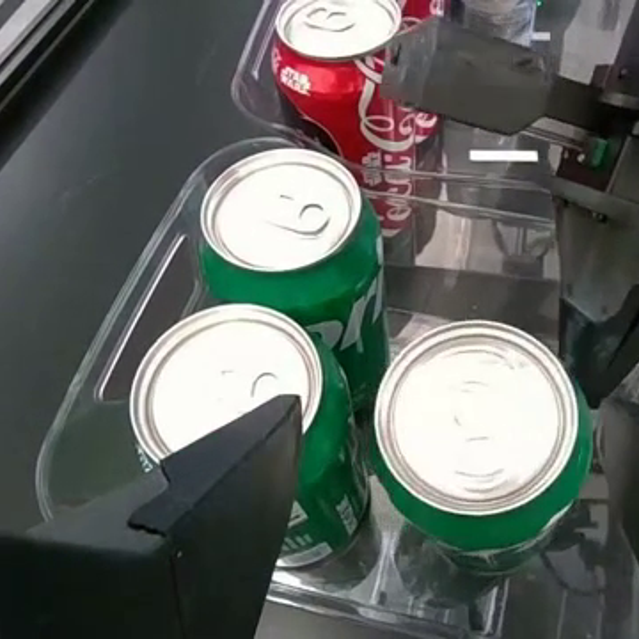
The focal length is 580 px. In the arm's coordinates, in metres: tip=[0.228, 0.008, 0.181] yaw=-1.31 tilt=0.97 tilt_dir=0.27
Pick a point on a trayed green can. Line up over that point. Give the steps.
Trayed green can: pixel (483, 419)
Where the gripper would land: (444, 503)
Error right in the image: about 0.011 m
Error up in the image: about 0.022 m
Image right, in the arm's axes = (cos(yaw), sin(yaw)) = (cos(-1.31), sin(-1.31)) = (0.258, -0.966)
Image up, in the arm's axes = (-sin(yaw), cos(yaw)) = (0.966, 0.258)
Move = error right * image right + error up * image up = 0.011 * (0.258, -0.966) + 0.022 * (0.966, 0.258) = (0.024, -0.005) m
Goal = tip + move = (0.228, 0.008) + (0.024, -0.005) = (0.252, 0.003) m
Length of the move = sqrt(0.024^2 + (-0.005)^2) = 0.025 m
Lined up before moving (within 0.02 m)? 0.025 >= 0.02, so no
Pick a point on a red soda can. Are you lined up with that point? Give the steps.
Red soda can: pixel (332, 32)
Where the gripper would land: (444, 503)
Error right in the image: about -0.039 m
Error up in the image: about 0.196 m
Image right, in the arm's axes = (cos(yaw), sin(yaw)) = (cos(-1.31), sin(-1.31)) = (0.258, -0.966)
Image up, in the arm's axes = (-sin(yaw), cos(yaw)) = (0.966, 0.258)
Move = error right * image right + error up * image up = -0.039 * (0.258, -0.966) + 0.196 * (0.966, 0.258) = (0.179, 0.088) m
Goal = tip + move = (0.228, 0.008) + (0.179, 0.088) = (0.407, 0.096) m
Length of the move = sqrt(0.179^2 + 0.088^2) = 0.199 m
Lined up (within 0.02 m)? 0.199 >= 0.02, so no
